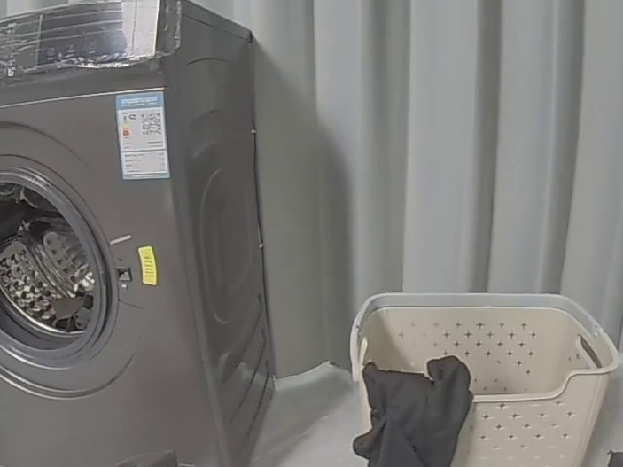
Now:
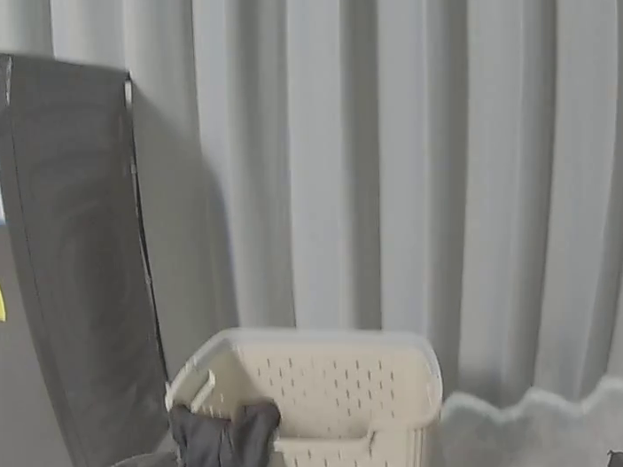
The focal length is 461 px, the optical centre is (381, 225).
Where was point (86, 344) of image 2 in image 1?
[225, 311]
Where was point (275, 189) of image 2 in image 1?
[395, 156]
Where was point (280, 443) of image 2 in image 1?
[476, 398]
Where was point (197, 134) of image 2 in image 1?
[315, 100]
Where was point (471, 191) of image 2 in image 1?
[582, 164]
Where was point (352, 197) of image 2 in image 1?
[477, 165]
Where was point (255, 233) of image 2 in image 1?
[375, 200]
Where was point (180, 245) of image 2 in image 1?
[293, 212]
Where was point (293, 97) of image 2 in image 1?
[418, 66]
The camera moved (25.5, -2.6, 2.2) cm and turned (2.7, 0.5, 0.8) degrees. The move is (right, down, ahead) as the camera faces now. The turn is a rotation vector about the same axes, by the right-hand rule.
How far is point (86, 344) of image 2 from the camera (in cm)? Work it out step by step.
Same point in image 1: (225, 311)
Lens distortion: too large to triangulate
Estimated depth ≈ 71.7 cm
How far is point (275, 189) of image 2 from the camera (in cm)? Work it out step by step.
Same point in image 1: (395, 156)
Lens distortion: small
Corrected for the turn = (395, 156) rotated by (-2.7, -0.5, -0.8) degrees = (390, 178)
Shift in x = 390 - 275 = 115 px
Pixels from centre = 390 - 381 = 9 px
Depth = (focal length × move right - pixels from centre × move ahead) / shift = (461 × 25.5 - 9 × 2.2) / 115 = (11755.5 - 19.8) / 115 = 11735.7 / 115 = 102.0 cm
